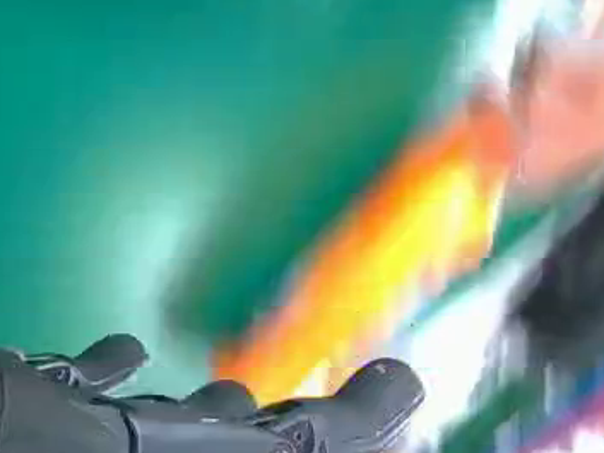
### Please tell me the depth of the spot at <221, 349> as seen from the camera. Round it.
55 centimeters

### The spot at <420, 135> closer than 70 centimeters to the lens? True or false?
True

### What's the depth to the spot at <522, 47>? Round it.
49 centimeters

